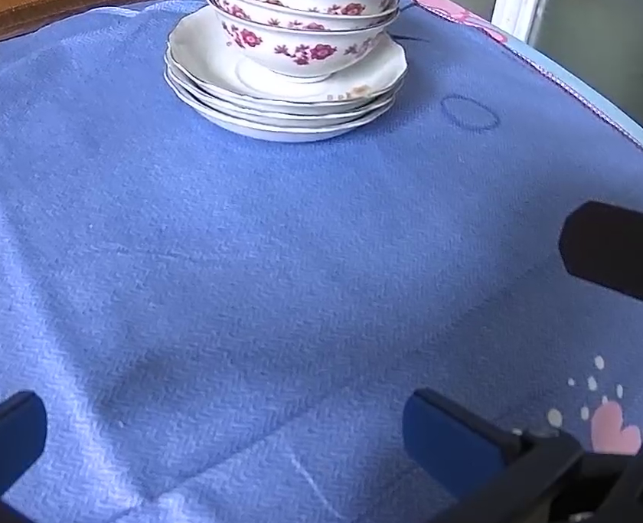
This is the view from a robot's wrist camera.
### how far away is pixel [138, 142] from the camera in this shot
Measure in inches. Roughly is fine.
That's 10 inches.

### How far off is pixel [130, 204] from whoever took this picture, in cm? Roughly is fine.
Looks like 22 centimetres.

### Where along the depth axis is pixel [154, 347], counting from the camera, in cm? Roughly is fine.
Pixel [154, 347] sits about 18 centimetres away.

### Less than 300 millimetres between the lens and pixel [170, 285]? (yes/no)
Yes

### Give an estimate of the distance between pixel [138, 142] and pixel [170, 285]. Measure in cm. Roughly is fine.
Best guess: 9 centimetres.

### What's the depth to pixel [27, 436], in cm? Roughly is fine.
About 11 centimetres from the camera.

